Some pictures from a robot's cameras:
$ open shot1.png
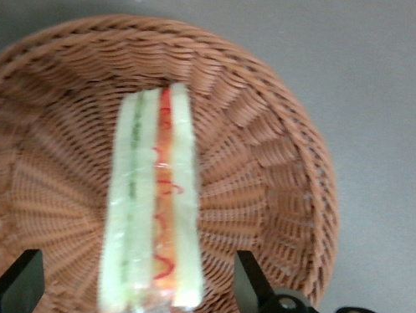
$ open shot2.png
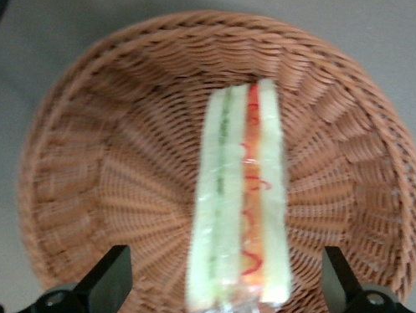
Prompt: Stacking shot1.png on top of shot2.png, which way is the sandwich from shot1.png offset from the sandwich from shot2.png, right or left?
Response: left

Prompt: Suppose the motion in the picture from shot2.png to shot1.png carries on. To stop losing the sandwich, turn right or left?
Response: left

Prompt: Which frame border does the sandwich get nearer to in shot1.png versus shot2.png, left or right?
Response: left

